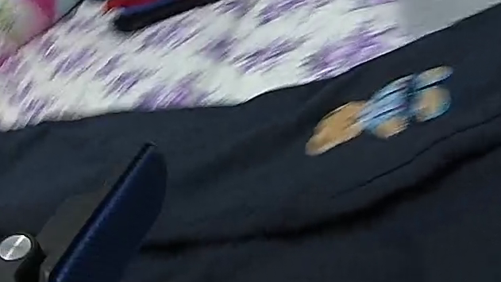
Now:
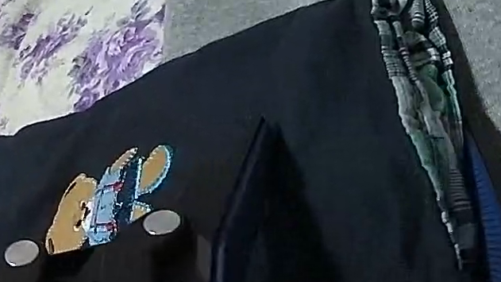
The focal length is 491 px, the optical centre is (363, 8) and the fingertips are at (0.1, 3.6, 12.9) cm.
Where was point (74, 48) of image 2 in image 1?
[301, 53]
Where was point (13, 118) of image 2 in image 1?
[239, 93]
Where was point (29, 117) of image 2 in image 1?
[263, 90]
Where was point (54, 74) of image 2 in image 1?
[282, 68]
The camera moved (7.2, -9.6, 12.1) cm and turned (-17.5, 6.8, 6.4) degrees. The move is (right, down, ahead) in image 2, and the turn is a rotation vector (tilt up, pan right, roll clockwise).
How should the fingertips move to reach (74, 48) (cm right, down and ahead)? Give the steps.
Same point in image 1: (301, 53)
Lens distortion: too large to triangulate
Estimated depth ≈ 24.8 cm
Right of the camera ≈ -16.8 cm
Down from the camera ≈ 2.3 cm
From the fingertips = (right, down, depth) - fingertips = (-16.8, 2.3, 24.8) - (0.1, 3.6, 12.9) = (-16.9, -1.3, 11.9) cm
Would the fingertips close on that exact spot? no
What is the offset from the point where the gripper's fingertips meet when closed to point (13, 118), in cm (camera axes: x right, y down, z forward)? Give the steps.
Same point in image 1: (239, 93)
Lens distortion: too large to triangulate
Estimated depth ≈ 22.9 cm
Right of the camera ≈ -20.6 cm
Down from the camera ≈ 6.5 cm
From the fingertips = (right, down, depth) - fingertips = (-20.6, 6.5, 22.9) - (0.1, 3.6, 12.9) = (-20.7, 2.9, 10.0) cm
Would the fingertips close on that exact spot? no
